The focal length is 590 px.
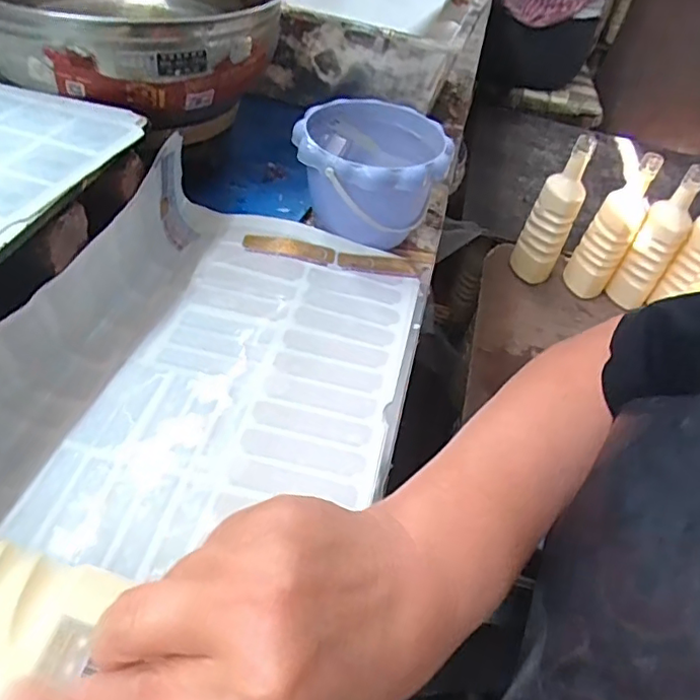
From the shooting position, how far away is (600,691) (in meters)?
0.20

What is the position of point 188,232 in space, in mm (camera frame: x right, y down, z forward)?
(-167, -121, 605)

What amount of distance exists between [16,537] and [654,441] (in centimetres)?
36.8

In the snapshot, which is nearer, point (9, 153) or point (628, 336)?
point (628, 336)

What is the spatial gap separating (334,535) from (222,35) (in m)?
0.47

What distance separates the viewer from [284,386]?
490 millimetres

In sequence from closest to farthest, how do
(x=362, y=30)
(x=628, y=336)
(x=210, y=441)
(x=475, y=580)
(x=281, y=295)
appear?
(x=475, y=580) → (x=628, y=336) → (x=210, y=441) → (x=281, y=295) → (x=362, y=30)

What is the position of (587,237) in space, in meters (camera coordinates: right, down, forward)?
(0.432, -0.204, 1.066)

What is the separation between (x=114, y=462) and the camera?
1.359 ft

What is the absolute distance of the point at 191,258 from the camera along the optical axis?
58.8 cm

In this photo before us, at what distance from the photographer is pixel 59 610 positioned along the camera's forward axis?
227 mm

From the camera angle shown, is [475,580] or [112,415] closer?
[475,580]

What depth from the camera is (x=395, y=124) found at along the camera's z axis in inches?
25.54

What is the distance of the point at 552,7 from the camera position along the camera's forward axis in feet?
7.61

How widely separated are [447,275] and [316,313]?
823 mm

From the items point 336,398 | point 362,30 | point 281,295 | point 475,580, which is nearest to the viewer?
point 475,580

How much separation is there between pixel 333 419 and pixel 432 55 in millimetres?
518

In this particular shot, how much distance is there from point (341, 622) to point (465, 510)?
8.0cm

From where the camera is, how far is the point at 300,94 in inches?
32.91

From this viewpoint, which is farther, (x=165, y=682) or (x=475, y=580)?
(x=475, y=580)

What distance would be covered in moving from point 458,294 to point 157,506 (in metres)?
1.09

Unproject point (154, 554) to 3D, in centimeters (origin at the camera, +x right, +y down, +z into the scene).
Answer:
(-12.7, 13.3, 38.1)

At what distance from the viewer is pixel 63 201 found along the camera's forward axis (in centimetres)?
42.6
